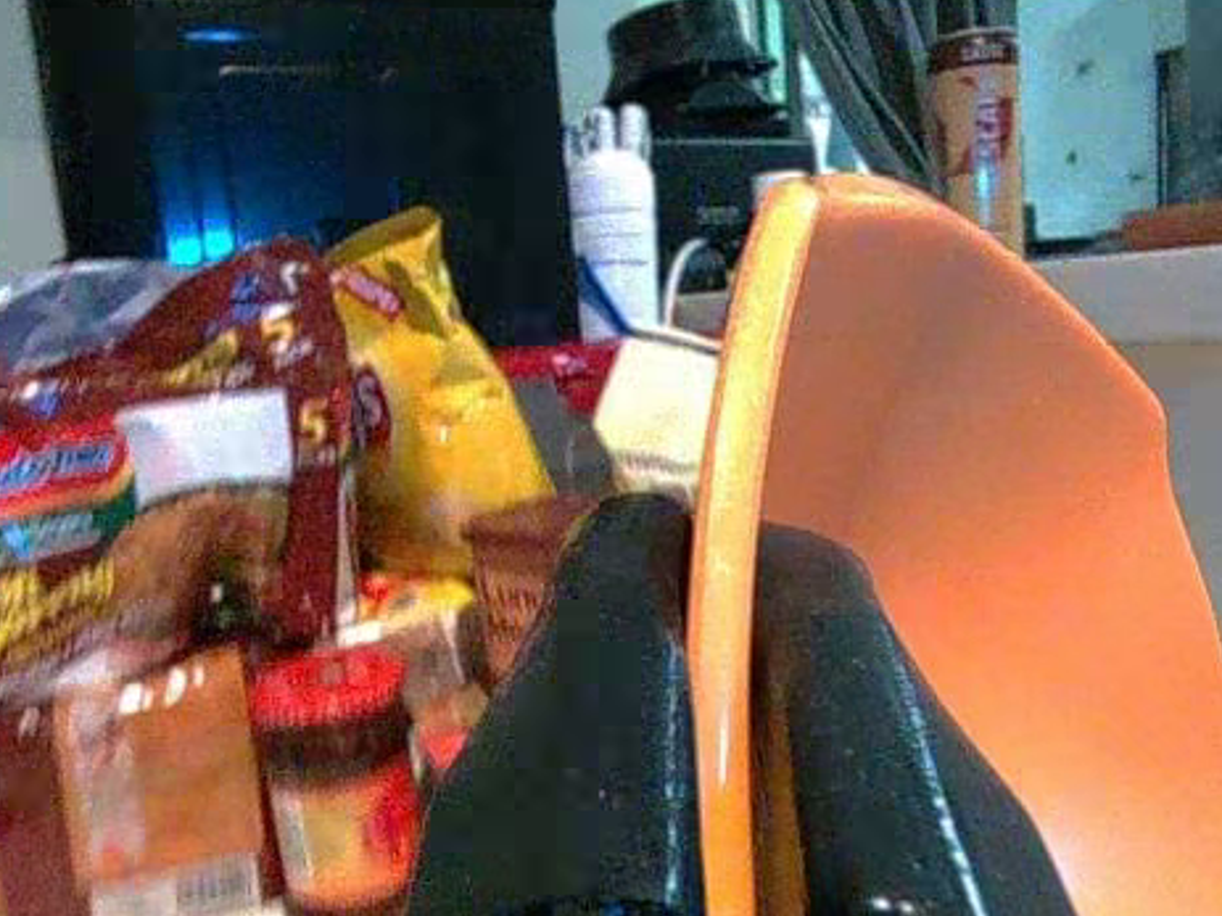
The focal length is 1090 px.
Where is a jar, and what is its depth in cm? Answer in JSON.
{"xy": [331, 724], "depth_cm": 41.7}
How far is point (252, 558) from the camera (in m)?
0.45
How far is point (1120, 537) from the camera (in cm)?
19.4
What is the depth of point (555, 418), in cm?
56.5
